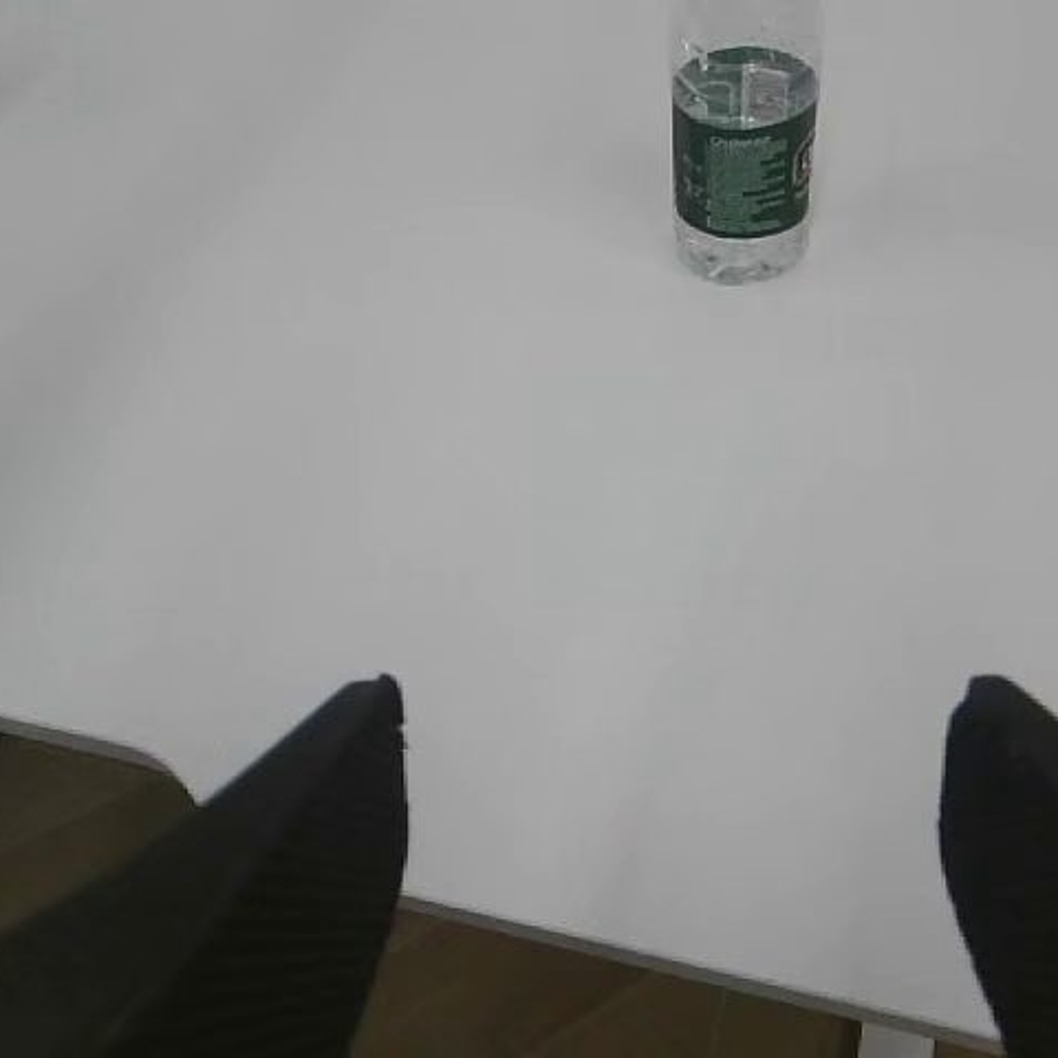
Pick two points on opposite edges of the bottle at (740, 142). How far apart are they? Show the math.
Physical size ≈ 5.9 cm
Edge pixels: (671, 142), (814, 142)
Apparent size = 814 − 671 = 143 px
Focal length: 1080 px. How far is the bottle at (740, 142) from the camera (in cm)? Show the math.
Depth = focal length × physical size / apparent size = 1080 × 5.9 / 143 = 44.6 cm
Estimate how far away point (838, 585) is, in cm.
39.0
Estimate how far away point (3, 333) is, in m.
0.477
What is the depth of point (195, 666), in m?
0.376
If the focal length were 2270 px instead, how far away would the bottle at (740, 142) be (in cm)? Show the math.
Depth = focal length × physical size / apparent size = 2270 × 5.9 / 143 = 93.7 cm
